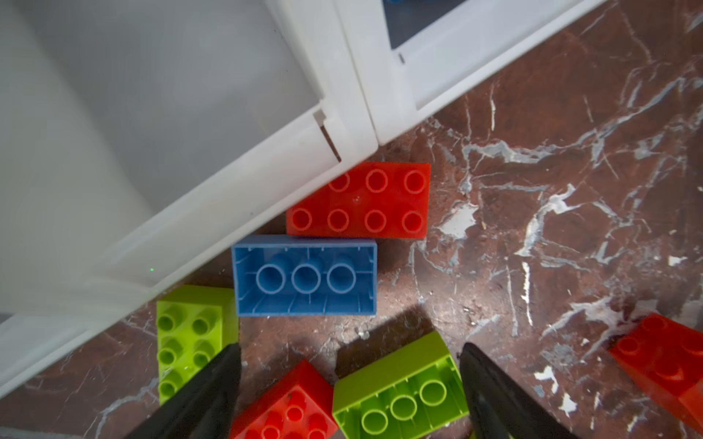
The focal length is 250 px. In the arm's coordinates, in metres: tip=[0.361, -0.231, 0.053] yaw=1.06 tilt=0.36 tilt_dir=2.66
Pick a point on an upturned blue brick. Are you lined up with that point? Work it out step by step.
Upturned blue brick: pixel (304, 275)
Where the gripper would land: (348, 308)
Gap right in the picture: about -0.021 m
Gap up in the picture: about 0.024 m
Picture right, in the arm's axes = (cos(yaw), sin(yaw)) = (cos(1.06), sin(1.06)) = (0.489, 0.872)
Picture up, in the arm's axes = (-sin(yaw), cos(yaw)) = (-0.872, 0.489)
Move = gap right * picture right + gap up * picture up = -0.021 * (0.489, 0.872) + 0.024 * (-0.872, 0.489) = (-0.031, -0.007) m
New position = tip + move = (0.361, -0.231) + (-0.031, -0.007) = (0.330, -0.238) m
Distance to move = sqrt((-0.031)^2 + (-0.007)^2) = 0.032 m
Lined up (within 0.02 m)? 0.032 >= 0.02, so no
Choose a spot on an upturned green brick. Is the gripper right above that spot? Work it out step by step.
Upturned green brick: pixel (399, 391)
Where the gripper would land: (348, 308)
Gap right in the picture: about 0.025 m
Gap up in the picture: about -0.032 m
Picture right, in the arm's axes = (cos(yaw), sin(yaw)) = (cos(1.06), sin(1.06)) = (0.489, 0.872)
Picture up, in the arm's axes = (-sin(yaw), cos(yaw)) = (-0.872, 0.489)
Move = gap right * picture right + gap up * picture up = 0.025 * (0.489, 0.872) + (-0.032) * (-0.872, 0.489) = (0.040, 0.006) m
New position = tip + move = (0.361, -0.231) + (0.040, 0.006) = (0.401, -0.225) m
Distance to move = sqrt(0.040^2 + 0.006^2) = 0.040 m
Lined up (within 0.02 m)? 0.040 >= 0.02, so no
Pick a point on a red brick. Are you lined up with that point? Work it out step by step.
Red brick: pixel (285, 406)
Where the gripper would land: (348, 308)
Gap right in the picture: about -0.032 m
Gap up in the picture: about -0.041 m
Picture right, in the arm's axes = (cos(yaw), sin(yaw)) = (cos(1.06), sin(1.06)) = (0.489, 0.872)
Picture up, in the arm's axes = (-sin(yaw), cos(yaw)) = (-0.872, 0.489)
Move = gap right * picture right + gap up * picture up = -0.032 * (0.489, 0.872) + (-0.041) * (-0.872, 0.489) = (0.020, -0.048) m
New position = tip + move = (0.361, -0.231) + (0.020, -0.048) = (0.381, -0.279) m
Distance to move = sqrt(0.020^2 + (-0.048)^2) = 0.052 m
Lined up (within 0.02 m)? 0.052 >= 0.02, so no
